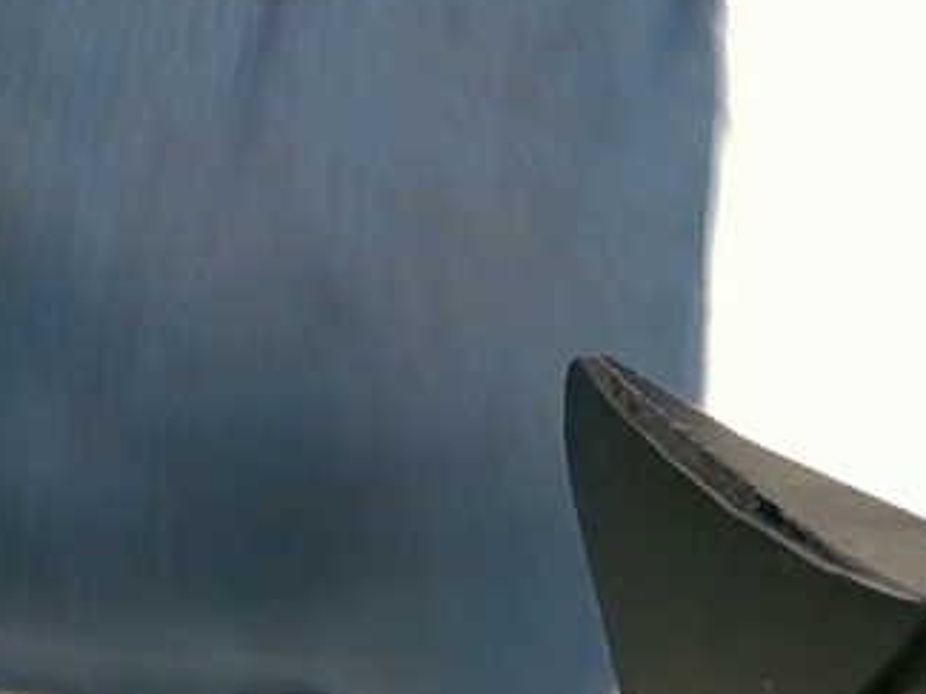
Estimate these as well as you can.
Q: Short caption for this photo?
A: Blue fabric beside a gripper finger
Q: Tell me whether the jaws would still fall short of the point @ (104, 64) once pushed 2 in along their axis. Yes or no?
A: Yes.
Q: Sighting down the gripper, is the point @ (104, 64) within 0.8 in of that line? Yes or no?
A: No.
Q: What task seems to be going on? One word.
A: Unclear
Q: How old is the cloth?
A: The photo can't show how old the cloth is.
